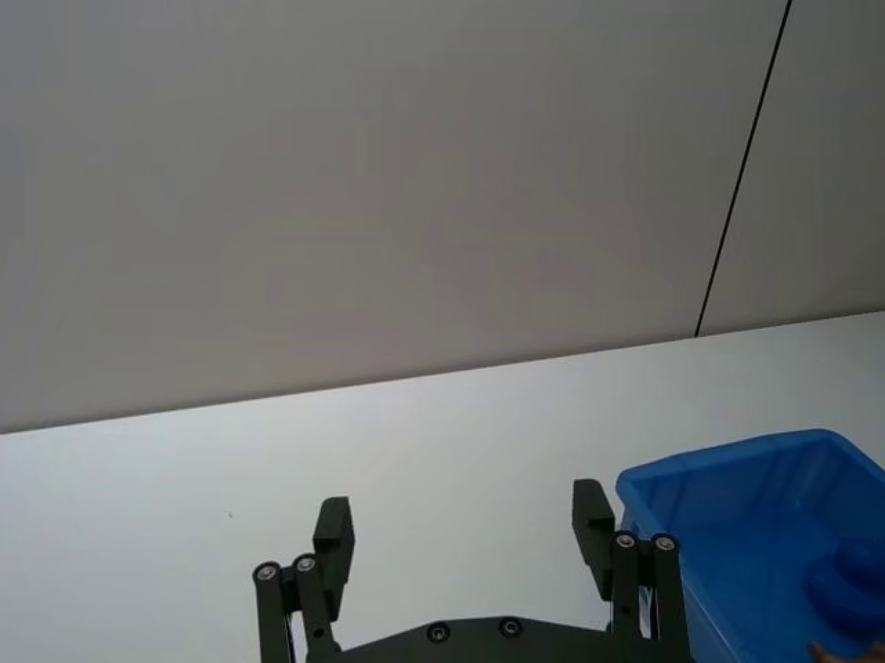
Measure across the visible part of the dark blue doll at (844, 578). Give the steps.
True span ≈ 5.3 cm
Endpoints: (844, 542), (844, 634)
Span in pixels = 634 - 542 = 92 px
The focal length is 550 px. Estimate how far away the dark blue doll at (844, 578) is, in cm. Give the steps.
Depth = focal length · true span / span in pixels = 550 · 5.3 / 92 = 31.7 cm
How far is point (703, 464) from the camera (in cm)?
36.2
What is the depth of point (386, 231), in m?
0.47
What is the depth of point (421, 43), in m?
0.40
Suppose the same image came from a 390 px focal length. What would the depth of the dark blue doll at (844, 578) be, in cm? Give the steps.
Depth = focal length · true span / span in pixels = 390 · 5.3 / 92 = 22.5 cm
